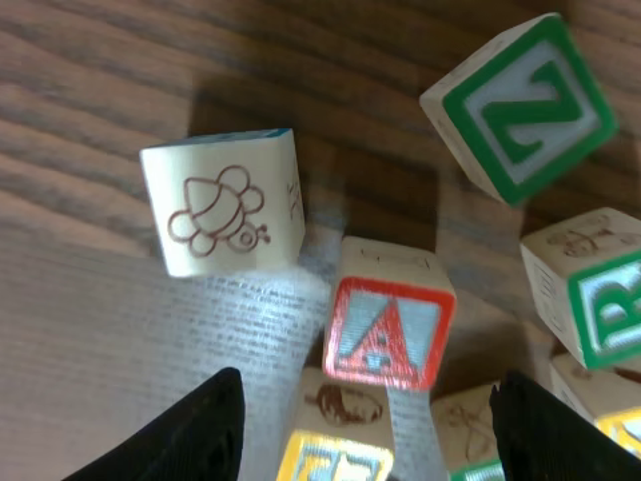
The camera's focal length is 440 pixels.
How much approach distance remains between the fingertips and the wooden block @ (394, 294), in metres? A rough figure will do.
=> 0.02 m.
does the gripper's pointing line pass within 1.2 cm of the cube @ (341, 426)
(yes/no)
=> No.
